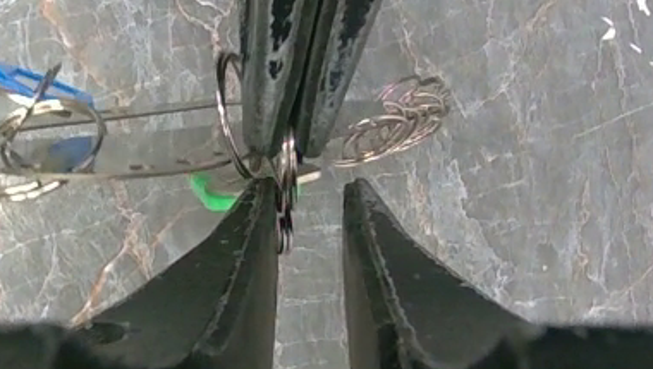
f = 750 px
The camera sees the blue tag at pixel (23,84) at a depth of 0.29 m.
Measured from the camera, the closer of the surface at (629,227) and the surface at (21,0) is the surface at (21,0).
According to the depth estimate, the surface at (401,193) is 0.35 m from the camera.
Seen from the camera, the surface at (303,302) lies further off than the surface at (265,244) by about 0.22 m.
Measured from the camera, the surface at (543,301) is 0.39 m away.
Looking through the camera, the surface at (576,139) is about 0.37 m away.
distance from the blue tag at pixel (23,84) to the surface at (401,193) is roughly 0.17 m
